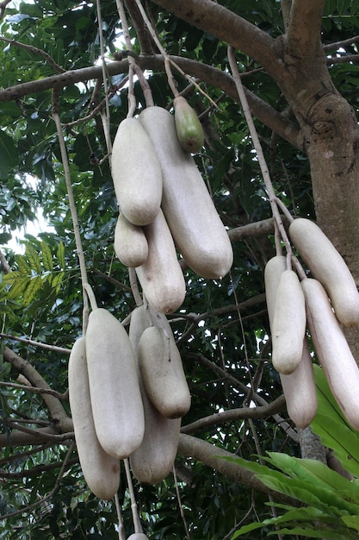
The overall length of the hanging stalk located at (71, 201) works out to 0.63 metres.
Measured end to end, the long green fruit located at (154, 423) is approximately 0.41 metres.
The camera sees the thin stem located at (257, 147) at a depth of 2.71 metres.
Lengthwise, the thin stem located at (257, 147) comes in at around 0.55 metres.
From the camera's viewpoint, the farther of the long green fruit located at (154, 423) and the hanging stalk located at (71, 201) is the hanging stalk.
